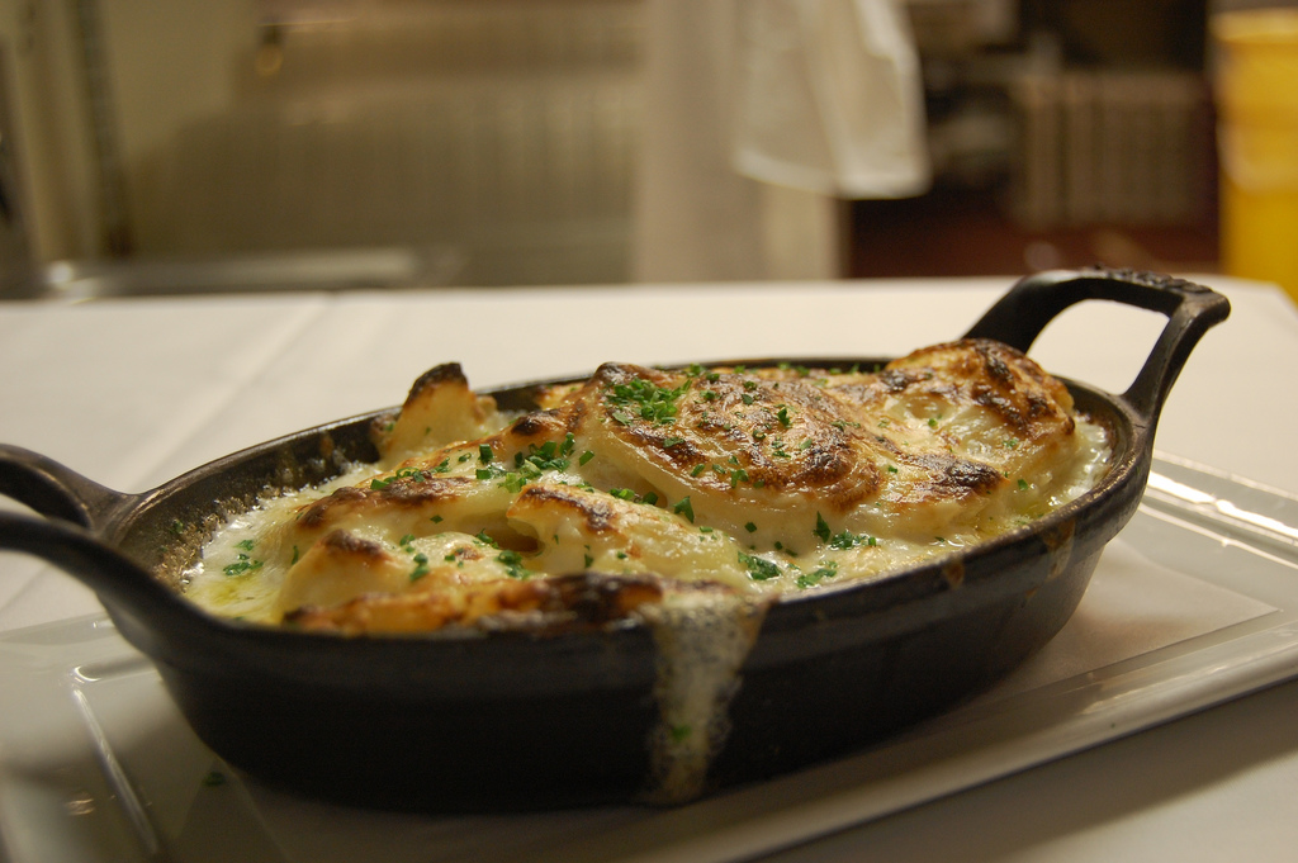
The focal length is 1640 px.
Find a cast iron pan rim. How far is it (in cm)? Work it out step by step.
Location: (781, 607)
Edge pixels: (151, 577), (1147, 460)
Size in the image = √((1147 - 151)² + (577 - 460)²) = 1003 px
Physical size ≈ 18.6 cm
Distance = focal length × physical size / size in the image = 1640 × 18.6 / 1003 = 30.4 cm
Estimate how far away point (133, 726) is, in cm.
34.1
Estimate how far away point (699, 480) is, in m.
0.342
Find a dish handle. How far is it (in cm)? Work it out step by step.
Location: (1117, 288)
Edge pixels: (994, 304), (1221, 322)
Size in the image = √((1221 - 994)² + (322 - 304)²) = 228 px
Physical size ≈ 5.8 cm
Distance = focal length × physical size / size in the image = 1640 × 5.8 / 228 = 41.7 cm
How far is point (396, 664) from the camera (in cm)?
28.3
